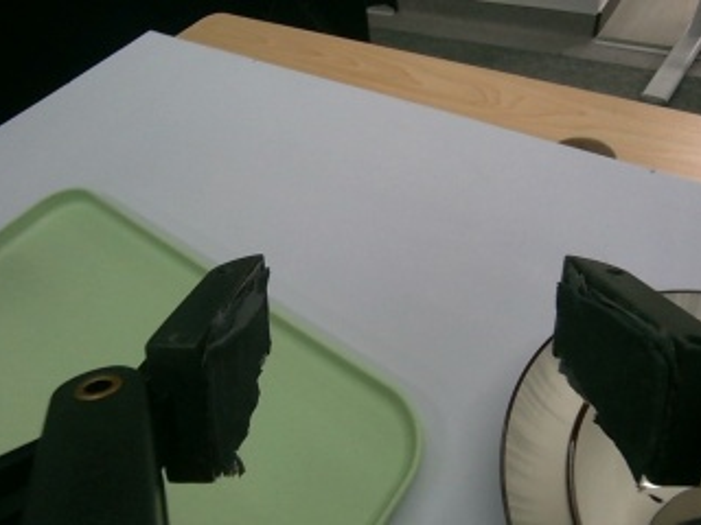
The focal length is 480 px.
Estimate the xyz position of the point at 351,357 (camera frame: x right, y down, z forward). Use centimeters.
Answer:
(0.1, 5.2, 26.3)

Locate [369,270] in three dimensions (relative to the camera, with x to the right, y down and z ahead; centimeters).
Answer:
(1.2, 0.5, 31.2)

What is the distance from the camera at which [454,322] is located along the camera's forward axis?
0.276 m

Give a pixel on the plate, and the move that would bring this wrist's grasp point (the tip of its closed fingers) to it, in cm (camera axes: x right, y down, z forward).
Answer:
[546, 438], offset (7.5, 7.3, 9.9)

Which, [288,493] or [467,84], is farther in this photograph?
[467,84]

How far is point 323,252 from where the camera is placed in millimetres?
329

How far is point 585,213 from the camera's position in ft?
0.993

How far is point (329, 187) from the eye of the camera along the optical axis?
0.367 m

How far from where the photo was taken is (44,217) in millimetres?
412

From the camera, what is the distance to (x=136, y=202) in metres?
0.403

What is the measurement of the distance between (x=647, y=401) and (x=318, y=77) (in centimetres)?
45.0

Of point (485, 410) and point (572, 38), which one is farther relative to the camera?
point (572, 38)

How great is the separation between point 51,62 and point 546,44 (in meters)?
1.396

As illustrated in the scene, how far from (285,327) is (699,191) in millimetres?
276

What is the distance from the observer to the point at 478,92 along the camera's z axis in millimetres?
436

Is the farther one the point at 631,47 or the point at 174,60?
the point at 631,47

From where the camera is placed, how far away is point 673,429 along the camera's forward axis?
66 mm

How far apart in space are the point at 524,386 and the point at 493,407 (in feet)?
0.119
